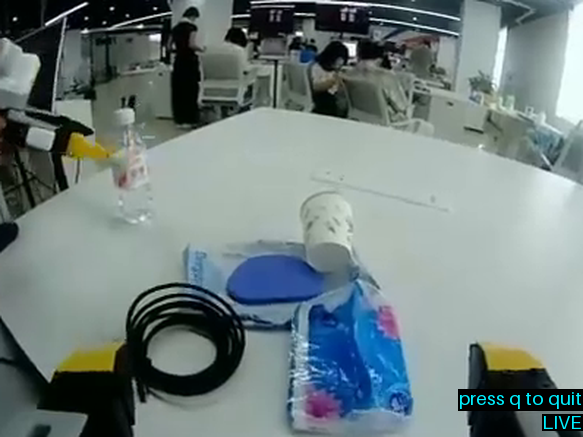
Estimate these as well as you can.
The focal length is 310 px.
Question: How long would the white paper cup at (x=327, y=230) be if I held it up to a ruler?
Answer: That's around 4 inches.

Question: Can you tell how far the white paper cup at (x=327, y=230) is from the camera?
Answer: Around 14 inches.

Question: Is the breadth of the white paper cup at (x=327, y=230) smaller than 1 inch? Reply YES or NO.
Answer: NO

